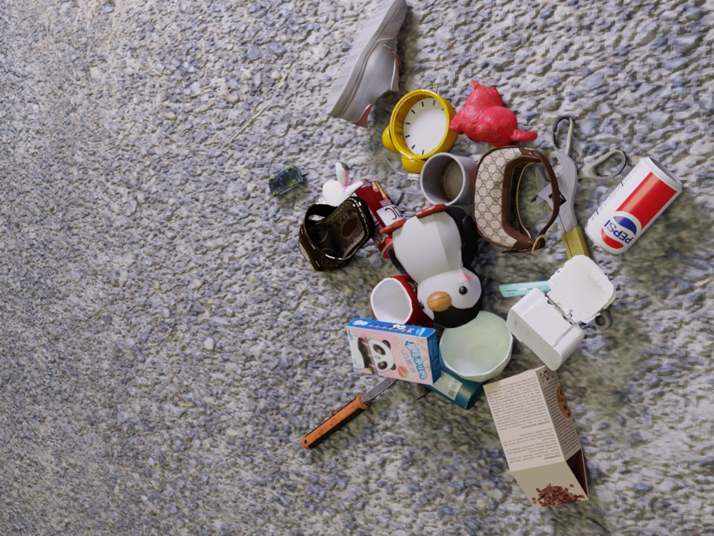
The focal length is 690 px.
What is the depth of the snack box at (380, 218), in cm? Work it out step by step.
Edge pixels: (357, 188), (389, 257)
Actual size ≈ 13.1 cm
Size in the image = √((389 − 357)² + (257 − 188)²) = 76 px
Depth = focal length × actual size ÷ size in the image = 690 × 13.1 ÷ 76 = 118.9 cm
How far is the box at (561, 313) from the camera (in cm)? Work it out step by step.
Edge pixels: (525, 345), (607, 275)
Actual size ≈ 15.7 cm
Size in the image = √((607 − 525)² + (345 − 275)²) = 108 px
Depth = focal length × actual size ÷ size in the image = 690 × 15.7 ÷ 108 = 100.3 cm
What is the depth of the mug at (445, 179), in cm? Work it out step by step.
Edge pixels: (419, 178), (474, 178)
Actual size ≈ 8.9 cm
Size in the image = 474 − 419 = 55 px
Depth = focal length × actual size ÷ size in the image = 690 × 8.9 ÷ 55 = 111.7 cm
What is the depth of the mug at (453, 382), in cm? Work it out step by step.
Edge pixels: (439, 365), (482, 390)
Actual size ≈ 8.3 cm
Size in the image = √((482 − 439)² + (390 − 365)²) = 50 px
Depth = focal length × actual size ÷ size in the image = 690 × 8.3 ÷ 50 = 114.5 cm
